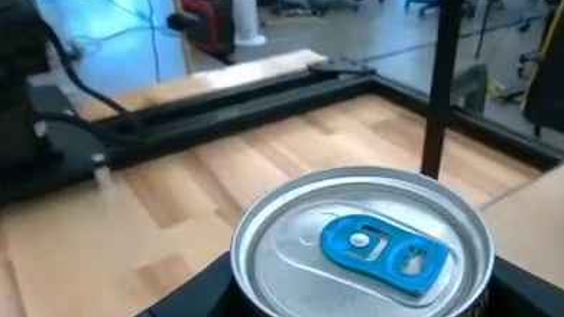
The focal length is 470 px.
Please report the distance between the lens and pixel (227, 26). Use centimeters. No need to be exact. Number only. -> 341
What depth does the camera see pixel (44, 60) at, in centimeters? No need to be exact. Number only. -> 36
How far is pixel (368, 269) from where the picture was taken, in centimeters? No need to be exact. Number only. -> 9
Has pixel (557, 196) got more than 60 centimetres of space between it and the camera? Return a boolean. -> False
